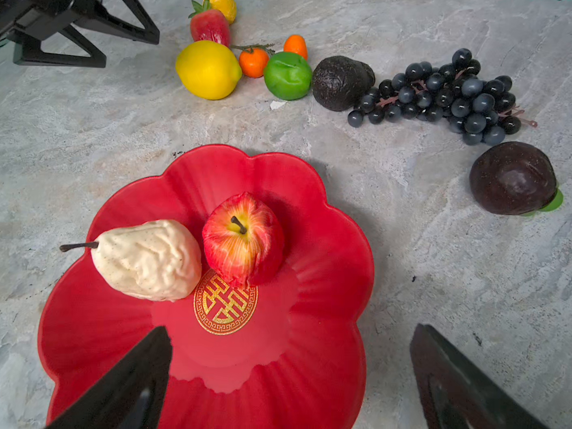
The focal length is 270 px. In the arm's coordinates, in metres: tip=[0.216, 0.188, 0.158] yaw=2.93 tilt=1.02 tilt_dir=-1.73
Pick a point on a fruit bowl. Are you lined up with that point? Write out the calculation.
Fruit bowl: at (269, 361)
Where the gripper would land, going straight down: (305, 353)
Gap right in the image ≈ -0.030 m
Gap up in the image ≈ -0.004 m
Image right, in the arm's axes = (cos(yaw), sin(yaw)) = (cos(2.93), sin(2.93)) = (-0.978, 0.210)
Image up, in the arm's axes = (-sin(yaw), cos(yaw)) = (-0.210, -0.978)
Move = gap right × image right + gap up × image up = -0.030 × (-0.978, 0.210) + (-0.004) × (-0.210, -0.978) = (0.030, -0.002) m
New position = tip + move = (0.216, 0.188) + (0.030, -0.002) = (0.246, 0.186) m
Length of the move = √(0.030² + (-0.002)²) = 0.030 m
Lined up (within 0.02 m)? 0.030 ≥ 0.02, so no
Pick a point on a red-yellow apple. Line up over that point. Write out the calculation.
Red-yellow apple: at (242, 229)
Where the gripper would land, going straight down: (305, 353)
Gap right in the image ≈ -0.043 m
Gap up in the image ≈ 0.077 m
Image right, in the arm's axes = (cos(yaw), sin(yaw)) = (cos(2.93), sin(2.93)) = (-0.978, 0.210)
Image up, in the arm's axes = (-sin(yaw), cos(yaw)) = (-0.210, -0.978)
Move = gap right × image right + gap up × image up = -0.043 × (-0.978, 0.210) + 0.077 × (-0.210, -0.978) = (0.026, -0.084) m
New position = tip + move = (0.216, 0.188) + (0.026, -0.084) = (0.242, 0.104) m
Length of the move = √(0.026² + (-0.084)²) = 0.088 m
Lined up already (within 0.02 m)? 0.088 ≥ 0.02, so no
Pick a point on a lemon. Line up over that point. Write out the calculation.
Lemon: at (207, 63)
Where the gripper would land, going straight down: (305, 353)
Gap right in the image ≈ -0.109 m
Gap up in the image ≈ 0.293 m
Image right, in the arm's axes = (cos(yaw), sin(yaw)) = (cos(2.93), sin(2.93)) = (-0.978, 0.210)
Image up, in the arm's axes = (-sin(yaw), cos(yaw)) = (-0.210, -0.978)
Move = gap right × image right + gap up × image up = -0.109 × (-0.978, 0.210) + 0.293 × (-0.210, -0.978) = (0.045, -0.309) m
New position = tip + move = (0.216, 0.188) + (0.045, -0.309) = (0.261, -0.121) m
Length of the move = √(0.045² + (-0.309)²) = 0.312 m
Lined up already (within 0.02 m)? 0.312 ≥ 0.02, so no
